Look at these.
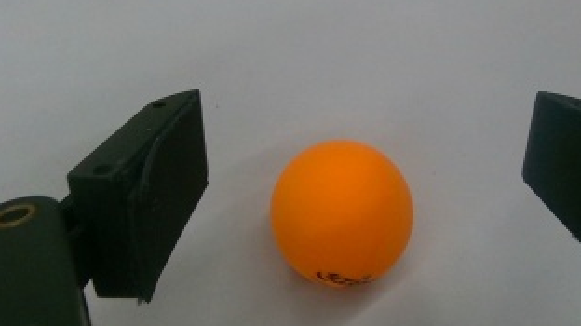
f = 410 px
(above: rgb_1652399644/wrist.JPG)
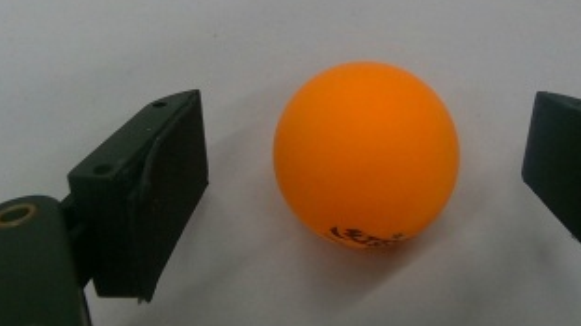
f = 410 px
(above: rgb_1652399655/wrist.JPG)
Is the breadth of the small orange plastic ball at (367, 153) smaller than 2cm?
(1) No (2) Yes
1
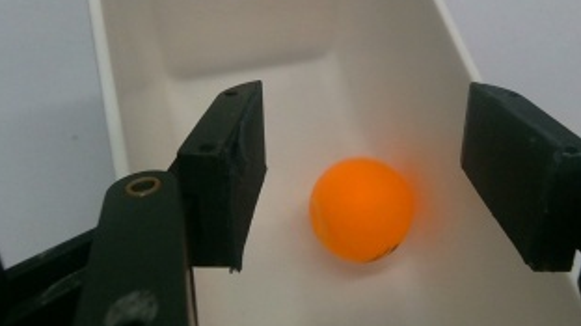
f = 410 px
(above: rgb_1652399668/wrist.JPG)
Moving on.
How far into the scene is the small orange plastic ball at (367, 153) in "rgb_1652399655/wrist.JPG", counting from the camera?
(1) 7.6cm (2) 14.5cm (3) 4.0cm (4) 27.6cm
1
